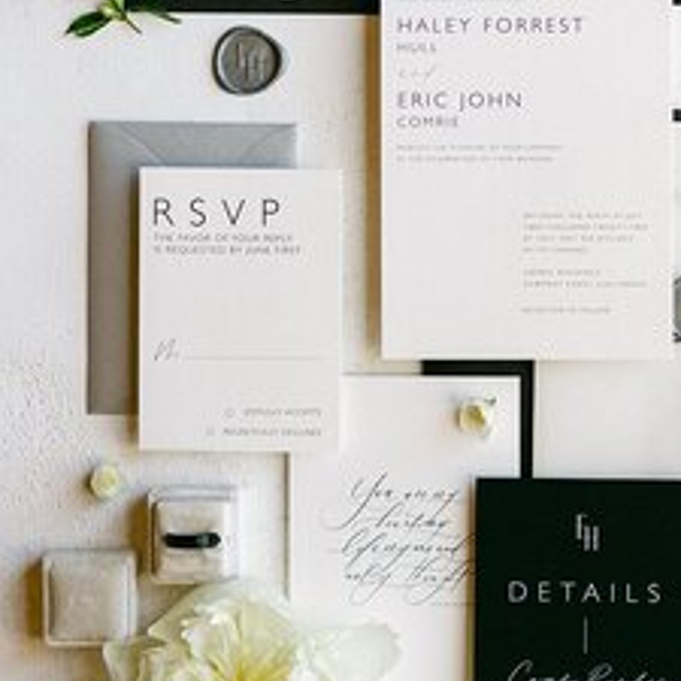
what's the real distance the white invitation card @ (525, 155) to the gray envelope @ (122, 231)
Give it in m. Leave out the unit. 0.179
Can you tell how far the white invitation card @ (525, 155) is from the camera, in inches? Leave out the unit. 40.0
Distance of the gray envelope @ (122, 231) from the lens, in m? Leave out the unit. 1.025
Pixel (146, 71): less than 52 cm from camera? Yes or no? No
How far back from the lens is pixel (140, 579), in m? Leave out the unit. 1.035
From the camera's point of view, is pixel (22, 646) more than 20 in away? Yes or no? Yes
